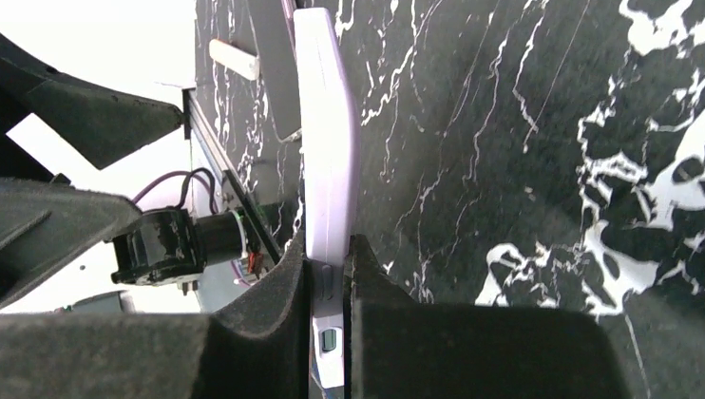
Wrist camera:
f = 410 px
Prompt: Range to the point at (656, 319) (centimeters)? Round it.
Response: Looks like 14 centimeters.

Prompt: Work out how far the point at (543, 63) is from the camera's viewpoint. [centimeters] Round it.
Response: 16 centimeters from the camera.

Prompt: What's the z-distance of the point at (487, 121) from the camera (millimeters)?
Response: Around 188 millimeters.

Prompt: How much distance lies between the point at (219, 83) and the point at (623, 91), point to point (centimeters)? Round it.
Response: Roughly 49 centimeters in a straight line.

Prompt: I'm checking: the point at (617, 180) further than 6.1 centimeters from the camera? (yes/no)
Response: Yes

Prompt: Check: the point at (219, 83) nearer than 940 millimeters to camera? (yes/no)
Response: Yes

